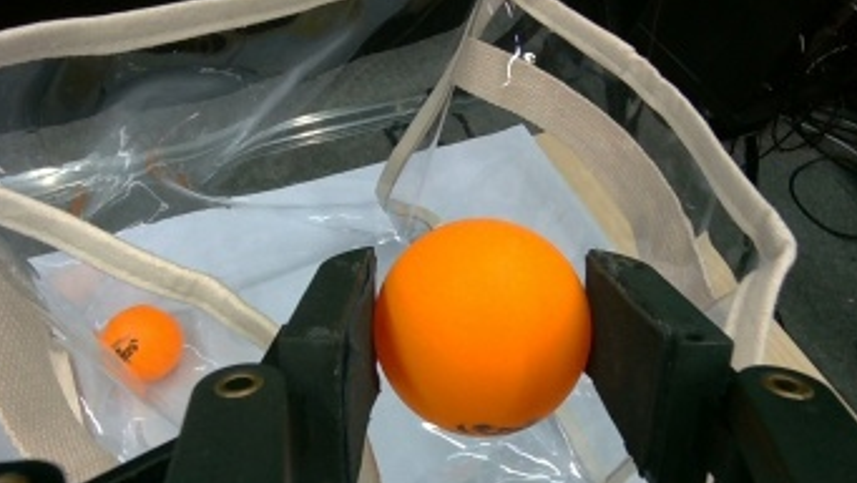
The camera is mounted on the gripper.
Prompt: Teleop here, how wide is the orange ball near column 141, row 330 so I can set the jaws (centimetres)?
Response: 3.9

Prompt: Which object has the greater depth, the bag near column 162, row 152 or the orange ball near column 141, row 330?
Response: orange ball

